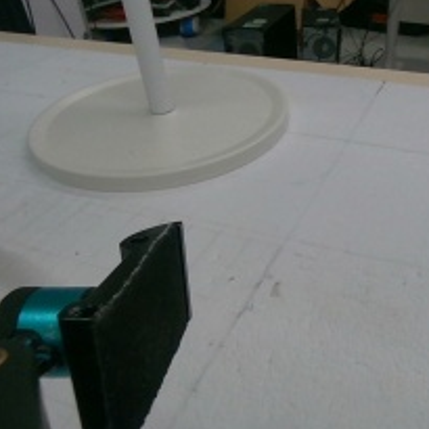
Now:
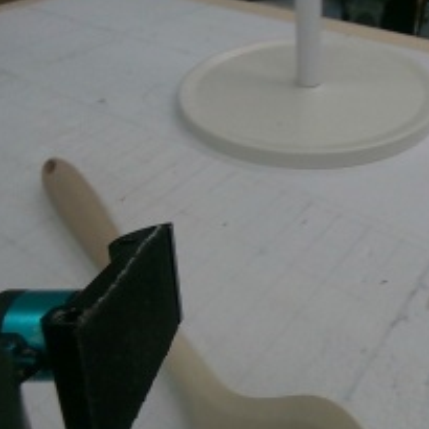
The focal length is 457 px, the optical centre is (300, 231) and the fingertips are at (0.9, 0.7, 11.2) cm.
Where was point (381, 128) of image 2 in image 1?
[230, 142]
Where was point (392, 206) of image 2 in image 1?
[242, 210]
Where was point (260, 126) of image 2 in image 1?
[111, 156]
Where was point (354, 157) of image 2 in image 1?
[205, 172]
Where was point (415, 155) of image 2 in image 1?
[265, 162]
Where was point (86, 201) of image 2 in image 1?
out of view
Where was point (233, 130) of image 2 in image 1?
[84, 164]
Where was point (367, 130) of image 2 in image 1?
[216, 146]
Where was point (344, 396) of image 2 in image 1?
[191, 388]
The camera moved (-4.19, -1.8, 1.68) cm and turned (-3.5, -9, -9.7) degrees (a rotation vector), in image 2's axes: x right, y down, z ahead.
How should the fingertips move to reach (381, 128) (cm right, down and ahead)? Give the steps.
Match in image 1: (230, 142)
Lens distortion: small
Without the rotation = (230, 142) rotated by (3.5, 9, 9.7) degrees = (320, 109)
Disparity in x = 320 − 381 = -61 px
Pixels from centre = 320 − 300 = 20 px
Depth = (focal length × move right − pixels from centre × move ahead) / disparity = (457 × (-4.19) − 20 × 1.68) / (-61) = (-1914.83 − 33.6) / (-61) = -1948.43 / (-61) = 31.9 cm
Right of the camera = (x − centre x) × depth / focal length = (381 − 300) × 31.9 / 457 = 5.7 cm
Down from the camera = (y − centre y) × depth / focal length = (128 − 231) × 31.9 / 457 = -7.2 cm
From the fingertips = (right, down, depth) − fingertips = (5.7, -7.2, 31.9) − (0.9, 0.7, 11.2) = (4.8, -7.9, 20.7) cm
Between the fingers? no
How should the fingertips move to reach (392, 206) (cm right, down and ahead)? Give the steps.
Match in image 1: (242, 210)
Lens distortion: small
Without the rotation = (242, 210) rotated by (3.5, 9, 9.7) degrees = (320, 179)
Disparity in x = 320 − 392 = -72 px
Pixels from centre = 320 − 300 = 20 px
Depth = (focal length × move right − pixels from centre × move ahead) / disparity = (457 × (-4.19) − 20 × 1.68) / (-72) = (-1914.83 − 33.6) / (-72) = -1948.43 / (-72) = 27.1 cm
Right of the camera = (x − centre x) × depth / focal length = (392 − 300) × 27.1 / 457 = 5.5 cm
Down from the camera = (y − centre y) × depth / focal length = (206 − 231) × 27.1 / 457 = -1.5 cm
From the fingertips = (right, down, depth) − fingertips = (5.5, -1.5, 27.1) − (0.9, 0.7, 11.2) = (4.6, -2.2, 15.9) cm
Between the fingers? no
